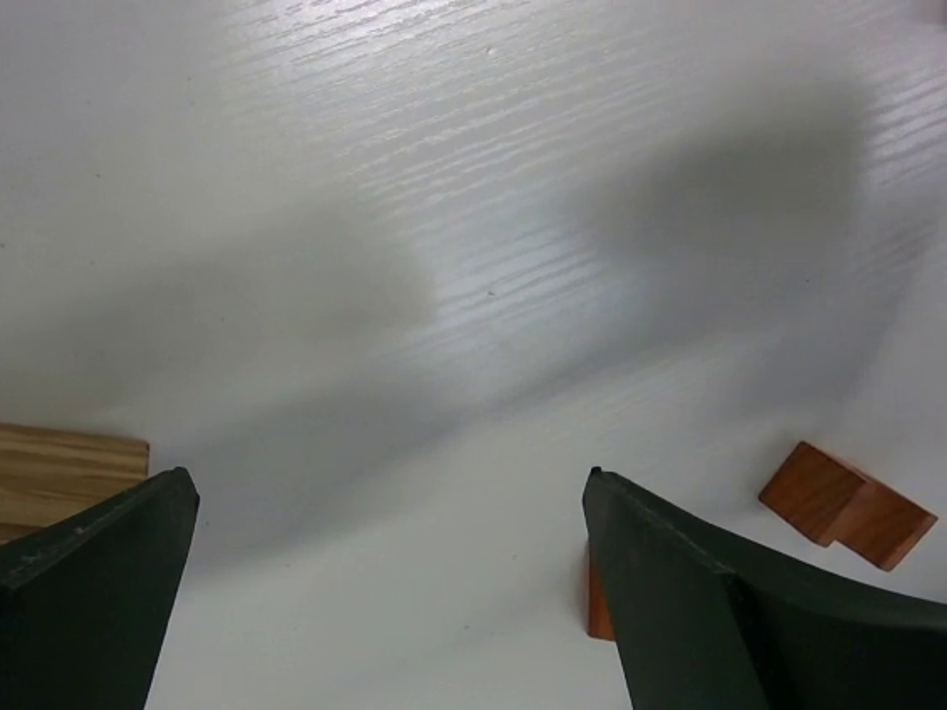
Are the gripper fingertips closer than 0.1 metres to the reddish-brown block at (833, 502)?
no
